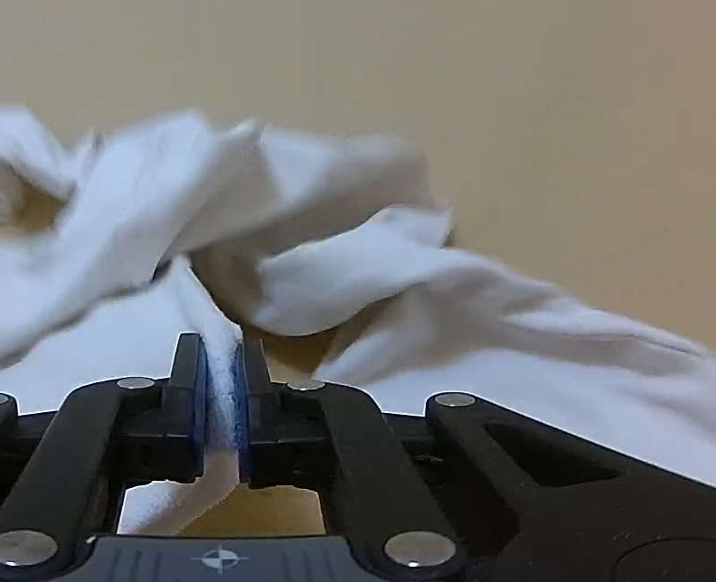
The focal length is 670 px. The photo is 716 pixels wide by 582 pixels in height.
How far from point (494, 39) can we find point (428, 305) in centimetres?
31.2

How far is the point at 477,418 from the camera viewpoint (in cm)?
9.5

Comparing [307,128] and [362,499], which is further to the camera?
[307,128]

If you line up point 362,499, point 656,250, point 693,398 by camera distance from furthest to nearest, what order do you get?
point 656,250 → point 693,398 → point 362,499

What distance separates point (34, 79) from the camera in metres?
0.604

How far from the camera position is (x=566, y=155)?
39.1cm

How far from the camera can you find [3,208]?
42.7cm

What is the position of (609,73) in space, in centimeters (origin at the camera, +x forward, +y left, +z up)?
(43.7, -18.2, 14.3)

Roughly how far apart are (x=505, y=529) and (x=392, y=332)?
191 mm

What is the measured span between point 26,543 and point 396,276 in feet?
0.673

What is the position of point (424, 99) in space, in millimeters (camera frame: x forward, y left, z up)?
(454, -48, 129)

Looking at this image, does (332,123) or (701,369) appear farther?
(332,123)

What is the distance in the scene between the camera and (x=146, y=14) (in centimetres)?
65.7

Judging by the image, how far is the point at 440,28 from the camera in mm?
515

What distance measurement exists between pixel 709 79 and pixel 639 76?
0.174ft

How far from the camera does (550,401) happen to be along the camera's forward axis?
25.1 centimetres

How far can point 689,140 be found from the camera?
0.379 metres

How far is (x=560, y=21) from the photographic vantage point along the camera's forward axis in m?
0.493

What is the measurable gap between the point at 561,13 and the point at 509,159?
191 millimetres

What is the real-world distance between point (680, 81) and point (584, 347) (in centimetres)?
26.6

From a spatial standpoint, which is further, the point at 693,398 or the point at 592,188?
the point at 592,188

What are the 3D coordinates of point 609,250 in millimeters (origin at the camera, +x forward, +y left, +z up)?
(338, -132, 17)

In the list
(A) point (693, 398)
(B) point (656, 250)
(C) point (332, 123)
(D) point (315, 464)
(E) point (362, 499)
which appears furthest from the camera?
(C) point (332, 123)
